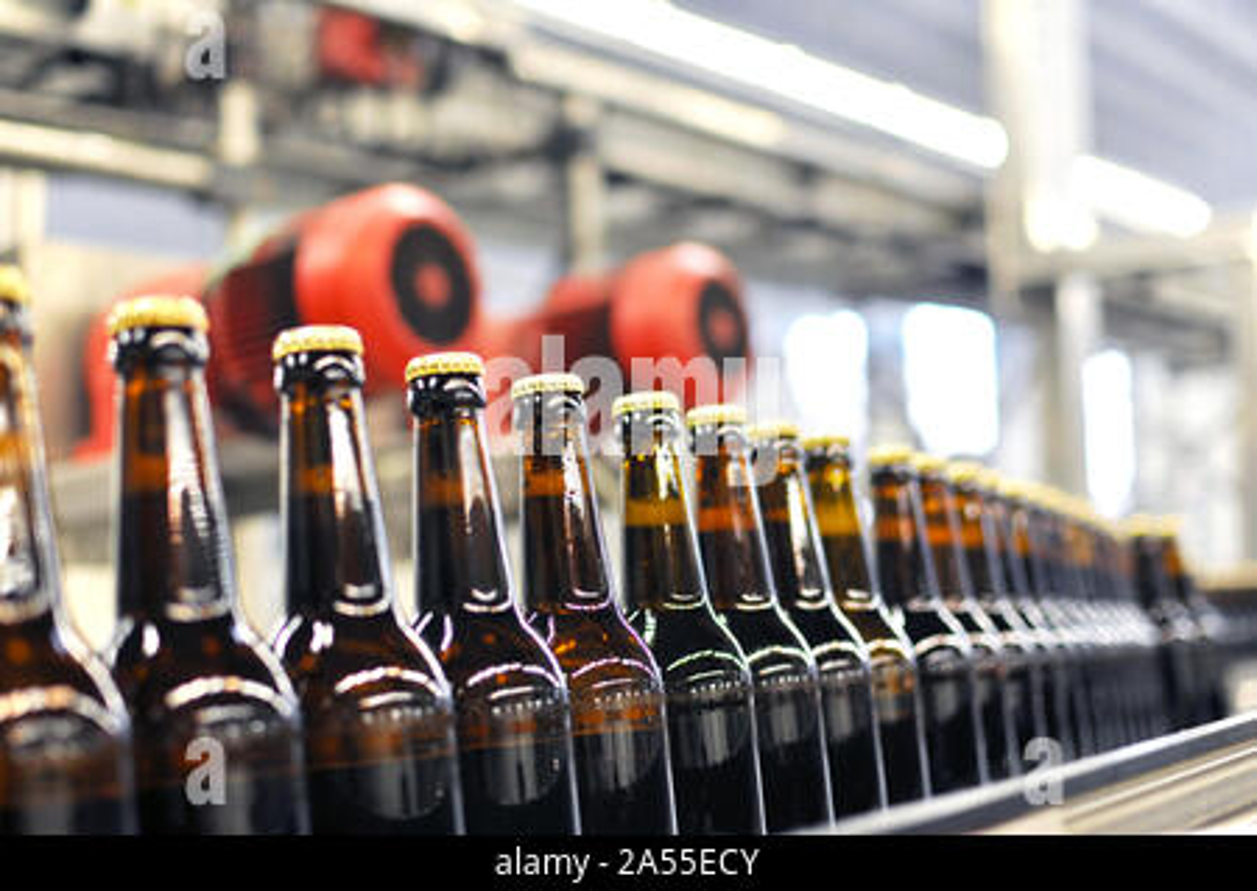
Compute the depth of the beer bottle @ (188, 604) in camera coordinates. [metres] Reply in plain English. The beer bottle @ (188, 604) sits 0.683m from the camera.
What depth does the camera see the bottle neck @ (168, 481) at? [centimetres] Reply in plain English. The z-distance from the camera to the bottle neck @ (168, 481) is 68.5cm.
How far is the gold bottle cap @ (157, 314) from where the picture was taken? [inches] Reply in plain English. The gold bottle cap @ (157, 314) is at a depth of 26.9in.
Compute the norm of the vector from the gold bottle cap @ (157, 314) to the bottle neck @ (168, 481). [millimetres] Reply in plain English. In the real scene, the gold bottle cap @ (157, 314) and the bottle neck @ (168, 481) are separated by 53mm, point to point.
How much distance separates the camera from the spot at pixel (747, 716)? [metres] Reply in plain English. The spot at pixel (747, 716) lies at roughly 0.831m from the camera.
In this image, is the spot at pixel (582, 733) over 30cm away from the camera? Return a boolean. True
